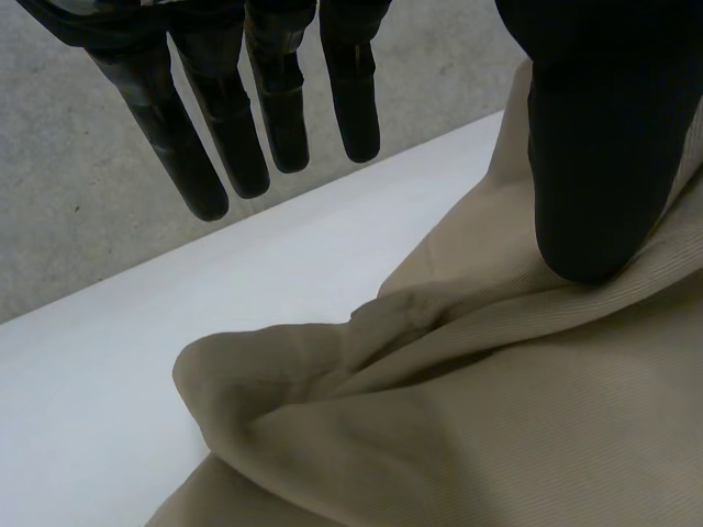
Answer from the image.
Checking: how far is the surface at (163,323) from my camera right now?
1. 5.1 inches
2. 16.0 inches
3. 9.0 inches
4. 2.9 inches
2.
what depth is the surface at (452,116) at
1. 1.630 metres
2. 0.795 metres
2.
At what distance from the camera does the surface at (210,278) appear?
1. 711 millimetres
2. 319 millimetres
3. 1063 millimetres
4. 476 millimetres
4.
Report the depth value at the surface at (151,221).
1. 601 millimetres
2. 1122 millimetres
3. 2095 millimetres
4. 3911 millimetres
1.
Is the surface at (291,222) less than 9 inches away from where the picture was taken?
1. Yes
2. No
2.
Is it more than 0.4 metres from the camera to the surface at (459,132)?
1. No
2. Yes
2.
